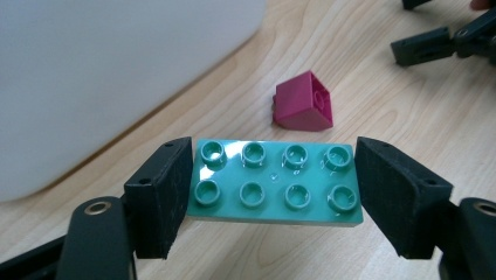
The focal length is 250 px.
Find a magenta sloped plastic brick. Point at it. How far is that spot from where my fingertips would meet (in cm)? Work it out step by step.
Where the fingertips would meet: pixel (270, 157), depth ≈ 11.4 cm
Magenta sloped plastic brick: pixel (302, 97), depth ≈ 16.9 cm
Ahead = object depth - fingertip depth = 16.9 - 11.4 = 5.5 cm
Right of the fingertips ≈ 2.6 cm
Down from the fingertips ≈ -3.6 cm
Total distance = √(ahead² + right² + down²) = √(5.5² + 2.6² + (-3.6)²) = 7.1 cm
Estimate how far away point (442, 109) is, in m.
0.202
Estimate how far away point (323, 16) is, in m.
0.247
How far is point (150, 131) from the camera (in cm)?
18.4
